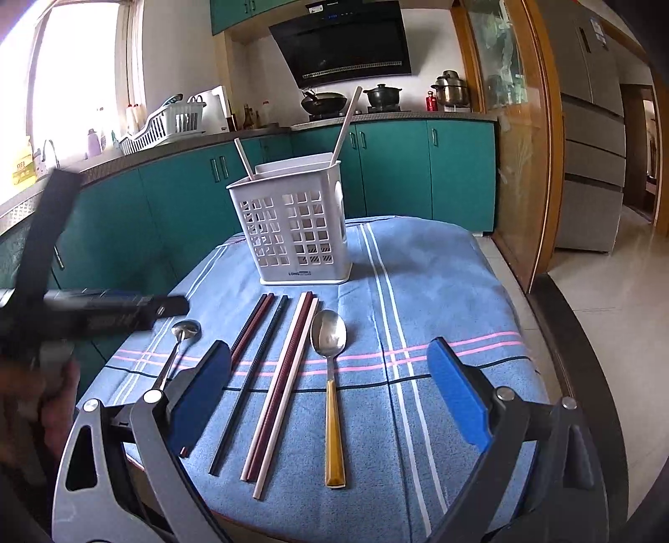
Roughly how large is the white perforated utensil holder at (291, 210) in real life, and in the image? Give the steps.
Physical size ≈ 18.3 cm
Opposite edges: (282, 160), (295, 284)
Size in pixels = √((295 − 282)² + (284 − 160)²) = 125 px
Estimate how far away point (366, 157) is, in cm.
143.0
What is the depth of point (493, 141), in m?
1.14
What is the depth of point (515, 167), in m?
0.98
